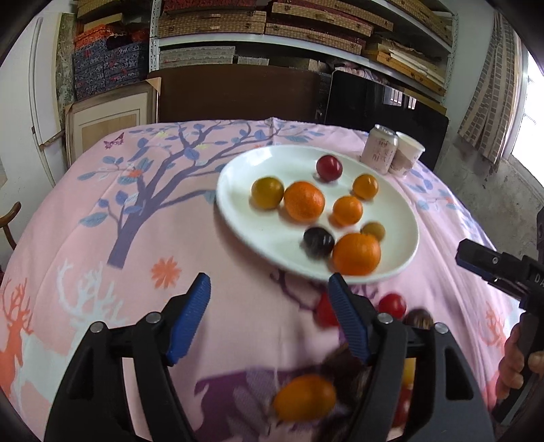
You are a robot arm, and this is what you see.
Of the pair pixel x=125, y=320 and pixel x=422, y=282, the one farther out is pixel x=422, y=282.
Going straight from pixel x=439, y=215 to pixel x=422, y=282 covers 18.5cm.
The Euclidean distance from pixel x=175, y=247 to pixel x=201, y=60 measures 106.0cm.
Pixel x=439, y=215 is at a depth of 29.4cm.
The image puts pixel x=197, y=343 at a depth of 13.5cm.
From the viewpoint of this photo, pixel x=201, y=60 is 77.8cm away.
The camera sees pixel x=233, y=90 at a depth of 87.1cm.
